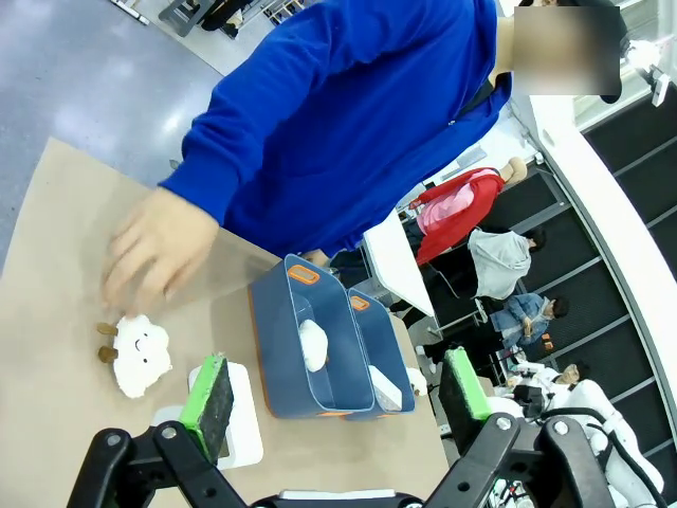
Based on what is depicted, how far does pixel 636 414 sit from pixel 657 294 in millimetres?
1318

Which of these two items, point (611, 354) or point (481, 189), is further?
point (611, 354)

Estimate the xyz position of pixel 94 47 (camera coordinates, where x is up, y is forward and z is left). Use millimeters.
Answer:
(1173, 1588, 1335)

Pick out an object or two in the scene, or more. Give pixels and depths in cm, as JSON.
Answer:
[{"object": "table", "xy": [65, 423], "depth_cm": 30.1}, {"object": "loose digital clock", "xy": [246, 419], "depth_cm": 43.7}, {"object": "cloud-shaped plush toy", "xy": [139, 356], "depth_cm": 38.5}]

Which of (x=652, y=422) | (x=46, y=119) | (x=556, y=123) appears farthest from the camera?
(x=556, y=123)

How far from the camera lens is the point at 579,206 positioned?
4.228 metres

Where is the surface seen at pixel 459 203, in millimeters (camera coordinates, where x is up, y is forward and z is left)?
(386, 2528, -840)

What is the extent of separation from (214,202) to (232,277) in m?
0.268

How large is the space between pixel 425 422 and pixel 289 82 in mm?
1003

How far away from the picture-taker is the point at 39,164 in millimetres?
391

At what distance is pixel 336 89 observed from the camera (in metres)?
0.591

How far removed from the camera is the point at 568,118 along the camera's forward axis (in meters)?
4.526

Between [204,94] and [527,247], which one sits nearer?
[204,94]

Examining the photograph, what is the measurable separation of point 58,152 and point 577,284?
496.3cm

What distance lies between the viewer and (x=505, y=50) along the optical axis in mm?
550

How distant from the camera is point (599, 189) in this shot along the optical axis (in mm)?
4014

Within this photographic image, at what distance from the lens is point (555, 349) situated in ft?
13.144

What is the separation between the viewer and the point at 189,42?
2409mm
